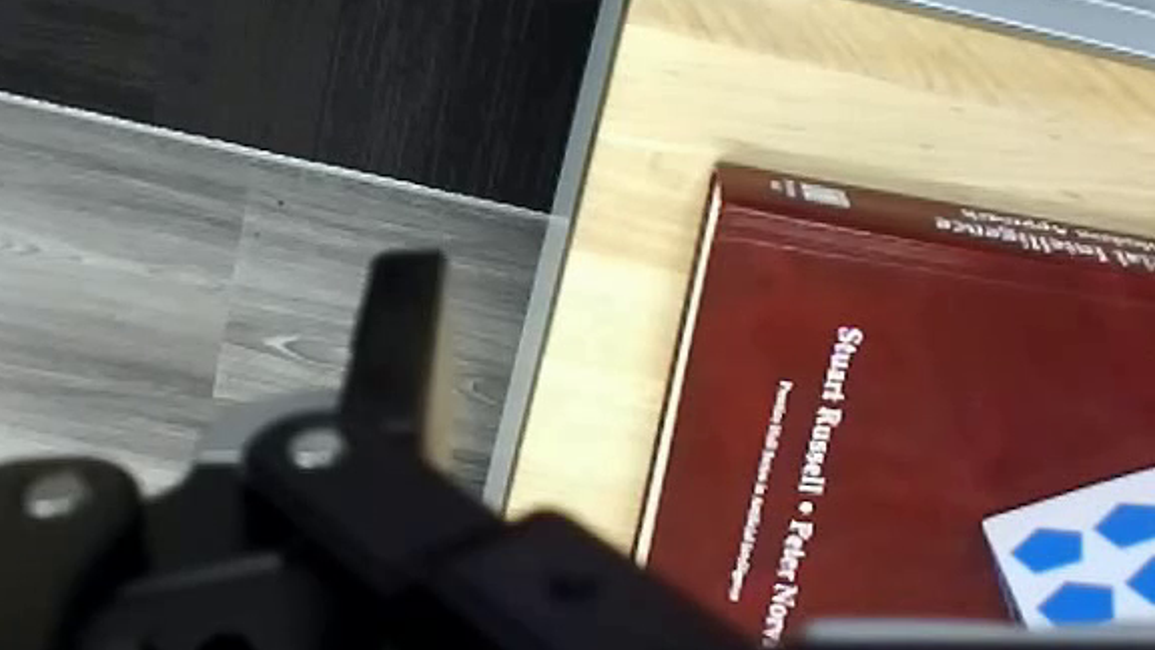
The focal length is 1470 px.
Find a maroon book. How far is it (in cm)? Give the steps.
Position in the image: (953, 360)
Edges: (672, 390), (1134, 471)
Size in the image = sqrt((1134 - 672)^2 + (471 - 390)^2) = 469 px
Real size ≈ 16.1 cm
Distance = focal length * real size / size in the image = 1470 * 16.1 / 469 = 50.5 cm
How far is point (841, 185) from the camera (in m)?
0.51
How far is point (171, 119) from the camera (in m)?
1.42
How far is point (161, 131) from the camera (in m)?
1.42
